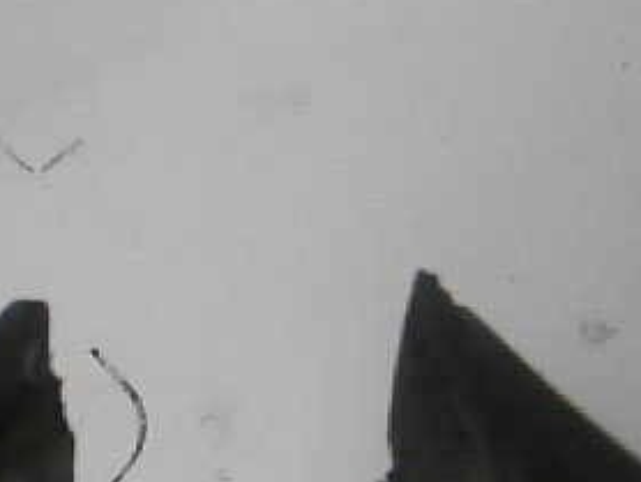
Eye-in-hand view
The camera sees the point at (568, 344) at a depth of 348 millimetres.
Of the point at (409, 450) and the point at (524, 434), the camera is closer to the point at (524, 434).
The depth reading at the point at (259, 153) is 365 millimetres.
